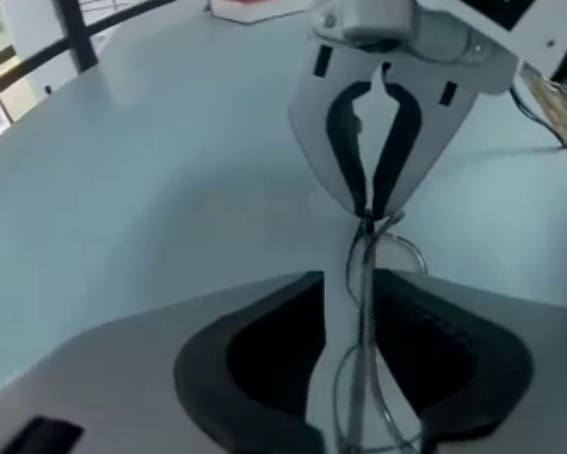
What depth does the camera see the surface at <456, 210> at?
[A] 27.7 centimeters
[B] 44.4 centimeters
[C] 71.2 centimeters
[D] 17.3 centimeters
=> [D]
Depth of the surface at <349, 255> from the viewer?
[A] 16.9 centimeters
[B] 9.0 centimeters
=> [A]
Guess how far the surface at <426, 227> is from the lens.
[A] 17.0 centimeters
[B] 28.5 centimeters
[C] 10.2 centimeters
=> [A]
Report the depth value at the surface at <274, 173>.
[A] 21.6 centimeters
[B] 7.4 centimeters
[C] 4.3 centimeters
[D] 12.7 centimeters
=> [A]
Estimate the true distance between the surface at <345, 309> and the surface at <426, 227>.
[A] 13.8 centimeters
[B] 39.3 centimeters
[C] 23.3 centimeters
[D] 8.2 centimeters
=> [D]
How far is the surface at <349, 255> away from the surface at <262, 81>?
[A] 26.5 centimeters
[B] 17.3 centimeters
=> [A]
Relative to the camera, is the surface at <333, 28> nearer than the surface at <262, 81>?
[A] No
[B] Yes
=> [B]
